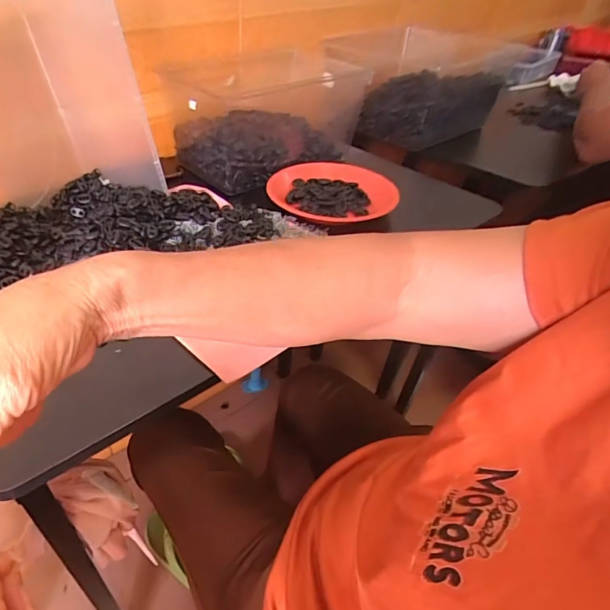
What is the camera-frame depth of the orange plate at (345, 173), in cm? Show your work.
Opposite edges: (266, 193), (399, 193)
Real size across the line of sight ~ 20.4 cm
Size in the image = 399 - 266 = 133 px
Focal length ~ 430 px
Depth = focal length * real size / size in the image = 430 * 20.4 / 133 = 66.0 cm
